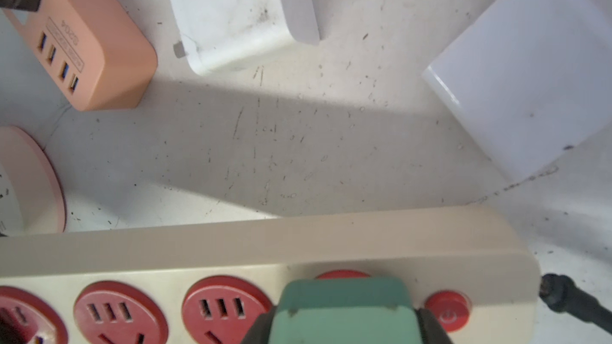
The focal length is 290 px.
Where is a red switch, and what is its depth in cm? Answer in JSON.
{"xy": [448, 303], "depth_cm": 9.4}
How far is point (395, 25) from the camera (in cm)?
12.9
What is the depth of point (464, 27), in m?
0.120
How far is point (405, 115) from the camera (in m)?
0.137
